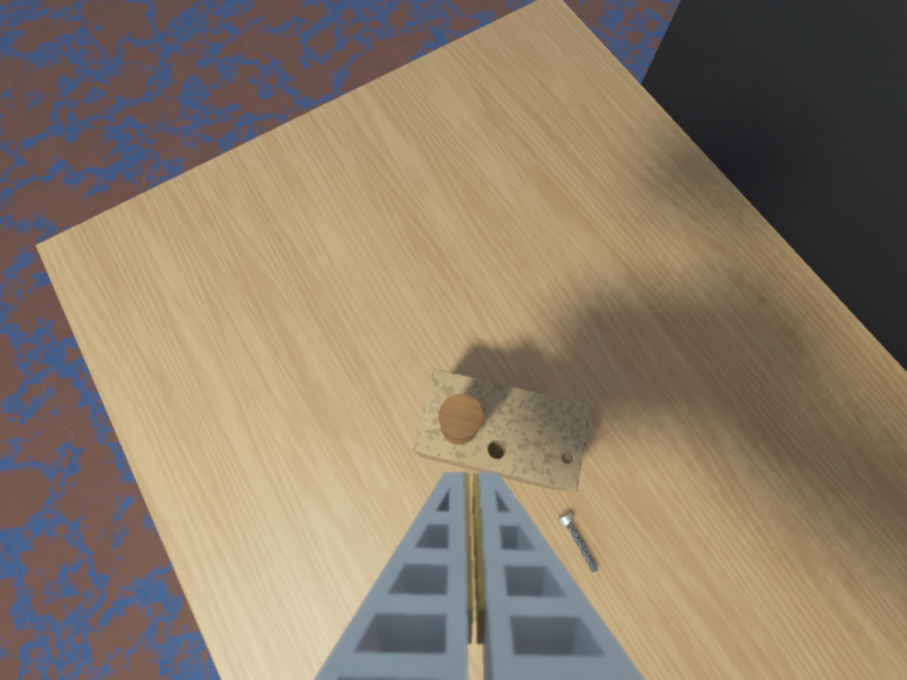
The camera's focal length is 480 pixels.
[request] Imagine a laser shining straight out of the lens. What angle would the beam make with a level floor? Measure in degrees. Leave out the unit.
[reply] 73
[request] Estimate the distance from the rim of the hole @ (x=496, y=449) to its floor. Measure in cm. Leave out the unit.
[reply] 1.5
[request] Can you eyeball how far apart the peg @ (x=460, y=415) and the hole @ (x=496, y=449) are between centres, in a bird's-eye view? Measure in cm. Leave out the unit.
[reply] 2.4
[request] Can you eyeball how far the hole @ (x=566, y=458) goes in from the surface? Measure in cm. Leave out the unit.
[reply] 0.4
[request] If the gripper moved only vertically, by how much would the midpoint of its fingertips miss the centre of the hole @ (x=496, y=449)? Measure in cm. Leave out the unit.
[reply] 2.8
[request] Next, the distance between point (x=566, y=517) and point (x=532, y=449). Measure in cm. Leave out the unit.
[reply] 7.7
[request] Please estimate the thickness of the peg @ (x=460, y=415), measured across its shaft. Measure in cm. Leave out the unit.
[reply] 2.1
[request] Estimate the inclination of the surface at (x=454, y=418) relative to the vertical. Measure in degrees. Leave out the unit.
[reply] 90
